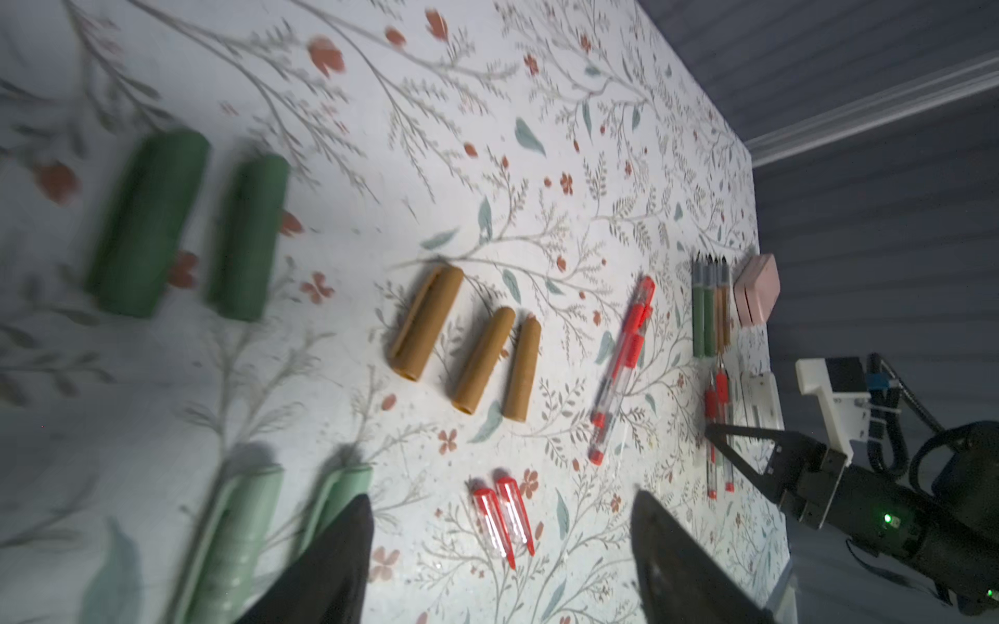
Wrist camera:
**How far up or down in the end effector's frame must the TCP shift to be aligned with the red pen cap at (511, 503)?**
down: 8.9 centimetres

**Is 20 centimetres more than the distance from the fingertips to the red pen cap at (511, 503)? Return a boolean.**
true

